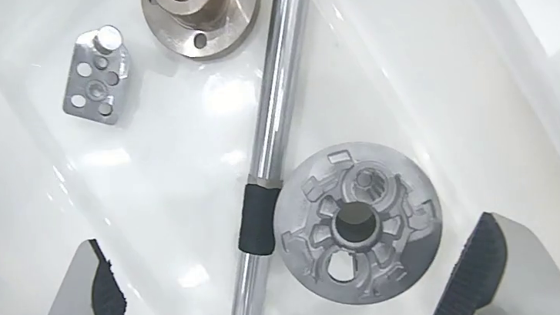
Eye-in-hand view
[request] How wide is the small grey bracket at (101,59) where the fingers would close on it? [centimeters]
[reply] Around 3.0 cm.
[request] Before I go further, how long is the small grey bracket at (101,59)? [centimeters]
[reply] Around 4.9 cm.
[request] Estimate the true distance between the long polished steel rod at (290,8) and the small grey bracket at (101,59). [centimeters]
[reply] Around 10.0 cm.
